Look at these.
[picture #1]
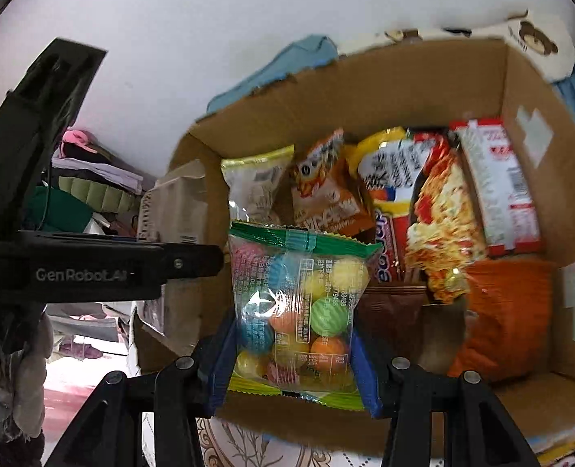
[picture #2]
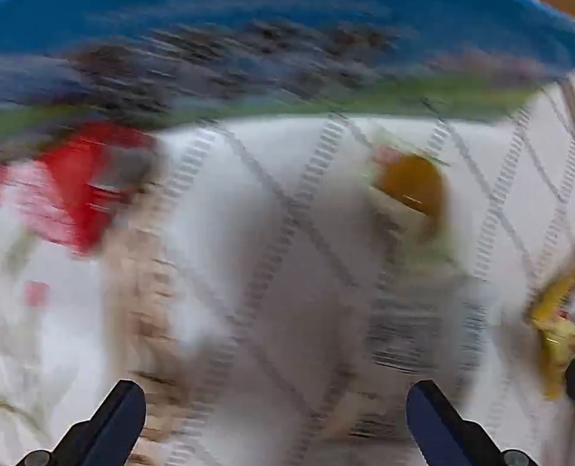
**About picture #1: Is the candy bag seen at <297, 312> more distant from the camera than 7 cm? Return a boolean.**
true

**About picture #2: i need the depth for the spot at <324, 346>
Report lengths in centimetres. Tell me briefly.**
The spot at <324, 346> is at a depth of 16.9 cm.

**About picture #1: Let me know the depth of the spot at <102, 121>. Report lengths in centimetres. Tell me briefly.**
The spot at <102, 121> sits 118.1 cm from the camera.

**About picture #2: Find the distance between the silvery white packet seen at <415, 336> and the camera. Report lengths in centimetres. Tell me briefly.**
The z-distance from the camera to the silvery white packet seen at <415, 336> is 17.7 cm.

